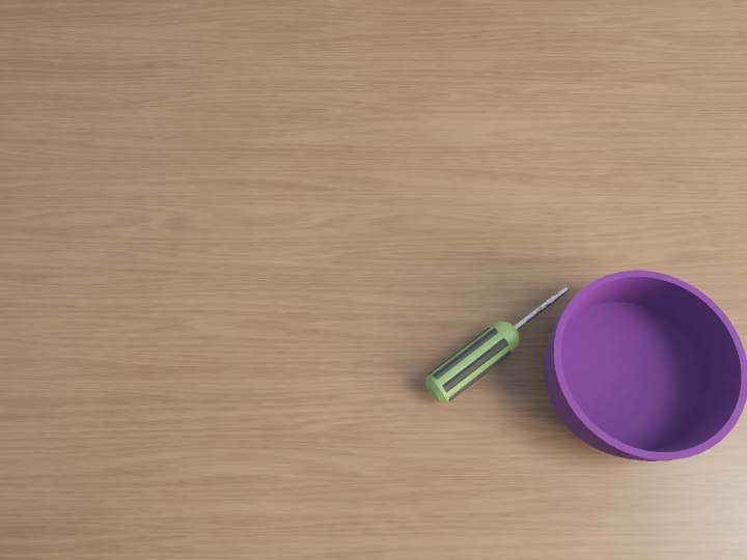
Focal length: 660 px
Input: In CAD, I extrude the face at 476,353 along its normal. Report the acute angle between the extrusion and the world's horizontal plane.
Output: 82 deg
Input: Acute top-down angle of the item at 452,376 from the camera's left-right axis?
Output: 37 deg
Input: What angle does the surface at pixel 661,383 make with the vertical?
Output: 90 deg
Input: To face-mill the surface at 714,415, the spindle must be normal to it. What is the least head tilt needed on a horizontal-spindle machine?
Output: 6 deg
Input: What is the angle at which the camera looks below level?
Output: 70 deg
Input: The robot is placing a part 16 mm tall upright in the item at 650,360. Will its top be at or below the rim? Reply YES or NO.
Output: YES
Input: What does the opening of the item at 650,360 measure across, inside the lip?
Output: 95 mm
